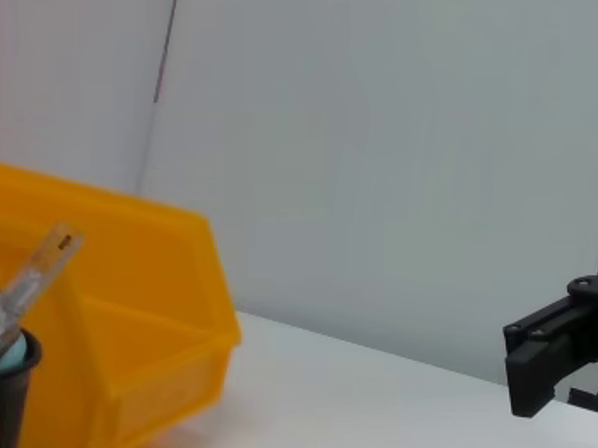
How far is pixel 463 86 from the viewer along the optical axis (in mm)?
841

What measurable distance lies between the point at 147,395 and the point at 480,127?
45.2 centimetres

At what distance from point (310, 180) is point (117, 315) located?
34.0 cm

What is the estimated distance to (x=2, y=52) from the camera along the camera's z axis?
2.256 ft

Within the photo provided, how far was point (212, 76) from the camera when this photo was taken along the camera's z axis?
2.940ft

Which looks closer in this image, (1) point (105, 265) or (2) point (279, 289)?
(1) point (105, 265)

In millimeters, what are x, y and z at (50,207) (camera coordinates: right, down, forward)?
(-135, -9, 580)

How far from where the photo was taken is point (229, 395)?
661 mm

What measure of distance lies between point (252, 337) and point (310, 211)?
0.431ft

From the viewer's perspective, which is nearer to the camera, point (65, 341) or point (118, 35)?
point (65, 341)

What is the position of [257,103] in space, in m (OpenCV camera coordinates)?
(-0.036, -0.103, 0.888)

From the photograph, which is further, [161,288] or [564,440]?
[564,440]

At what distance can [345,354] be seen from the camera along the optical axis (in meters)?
0.811

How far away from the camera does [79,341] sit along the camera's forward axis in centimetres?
43.9

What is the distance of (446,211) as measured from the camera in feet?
2.791

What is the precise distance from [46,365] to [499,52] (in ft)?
1.668

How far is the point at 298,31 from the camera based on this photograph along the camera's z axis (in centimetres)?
87.5

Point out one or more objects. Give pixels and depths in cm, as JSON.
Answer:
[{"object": "ruler", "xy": [11, 301], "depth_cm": 31.1}]
